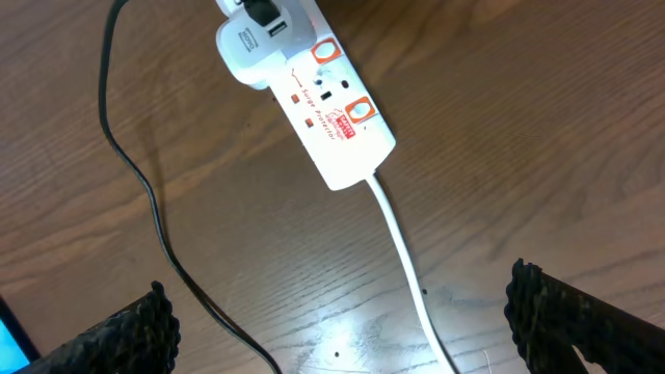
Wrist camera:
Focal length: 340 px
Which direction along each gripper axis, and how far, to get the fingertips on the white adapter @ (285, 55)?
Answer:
It's 3.2 centimeters left, 5.6 centimeters up and 18.2 centimeters forward in the gripper's frame.
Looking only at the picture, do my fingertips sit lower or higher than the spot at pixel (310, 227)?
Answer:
The fingertips are lower in the picture.
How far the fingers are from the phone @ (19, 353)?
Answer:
About 41.6 centimeters from the phone @ (19, 353).
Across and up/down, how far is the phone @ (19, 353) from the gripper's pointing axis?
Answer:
The sideways and vertical offset from the gripper's axis to the phone @ (19, 353) is 31.2 centimeters left and 22.2 centimeters down.
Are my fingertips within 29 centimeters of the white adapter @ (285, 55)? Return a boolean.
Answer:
true
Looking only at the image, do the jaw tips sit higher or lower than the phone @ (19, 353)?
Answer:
In the image, the jaw tips appear higher than the phone @ (19, 353).
